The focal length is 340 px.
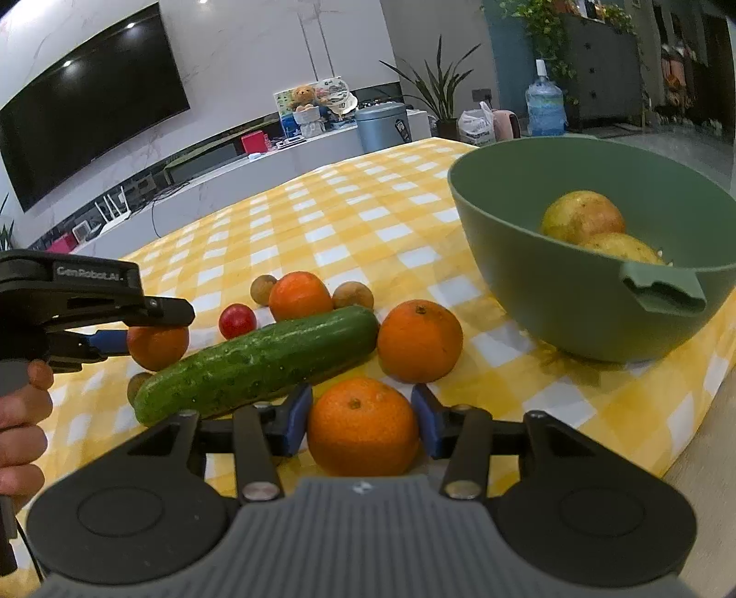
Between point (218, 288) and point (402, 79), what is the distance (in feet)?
6.60

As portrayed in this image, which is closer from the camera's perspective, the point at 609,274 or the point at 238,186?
the point at 609,274

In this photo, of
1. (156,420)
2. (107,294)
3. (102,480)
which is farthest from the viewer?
(156,420)

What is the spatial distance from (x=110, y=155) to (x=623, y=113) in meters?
3.76

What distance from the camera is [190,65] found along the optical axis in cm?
131.2

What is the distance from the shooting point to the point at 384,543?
47 mm

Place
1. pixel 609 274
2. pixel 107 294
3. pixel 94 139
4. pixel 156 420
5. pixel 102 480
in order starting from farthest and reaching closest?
pixel 94 139 > pixel 156 420 > pixel 107 294 > pixel 609 274 > pixel 102 480

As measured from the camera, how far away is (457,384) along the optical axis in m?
0.18

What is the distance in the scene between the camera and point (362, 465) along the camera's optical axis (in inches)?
4.24

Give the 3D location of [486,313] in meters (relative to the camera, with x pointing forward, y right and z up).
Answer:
(0.210, 0.078, -0.004)

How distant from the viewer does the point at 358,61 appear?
1620 millimetres

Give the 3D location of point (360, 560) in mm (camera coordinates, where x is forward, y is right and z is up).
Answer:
(44, 0, -40)

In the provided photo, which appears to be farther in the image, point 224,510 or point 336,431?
point 336,431

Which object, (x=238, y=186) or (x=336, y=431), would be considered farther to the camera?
(x=238, y=186)

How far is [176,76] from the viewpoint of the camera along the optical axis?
1263 mm

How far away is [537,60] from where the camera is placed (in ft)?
5.35

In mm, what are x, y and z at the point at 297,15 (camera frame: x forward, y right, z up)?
(1353, -357, 1591)

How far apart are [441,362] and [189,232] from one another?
48.5cm

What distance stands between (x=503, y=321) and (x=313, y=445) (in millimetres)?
141

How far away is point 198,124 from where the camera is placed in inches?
59.84

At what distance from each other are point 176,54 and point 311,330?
6.411ft

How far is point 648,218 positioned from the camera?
0.19 m

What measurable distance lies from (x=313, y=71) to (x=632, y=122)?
2.84 meters
